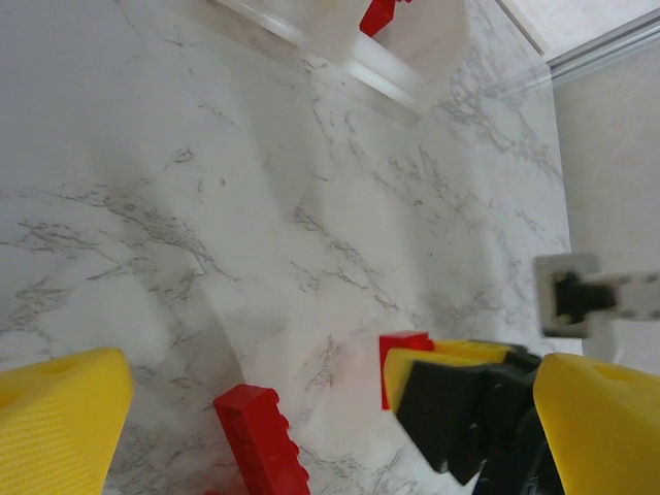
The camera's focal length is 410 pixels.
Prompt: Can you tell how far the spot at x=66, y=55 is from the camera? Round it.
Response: roughly 8 in

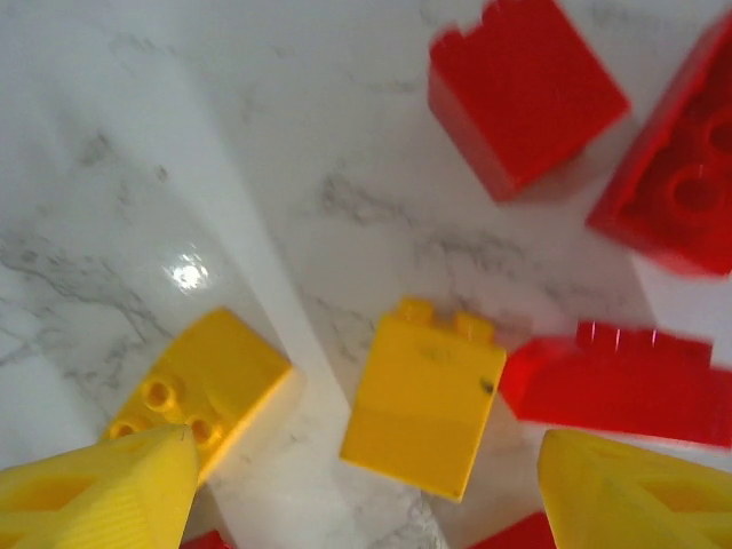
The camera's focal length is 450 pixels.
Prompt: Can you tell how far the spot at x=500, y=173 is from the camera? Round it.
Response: roughly 4 in

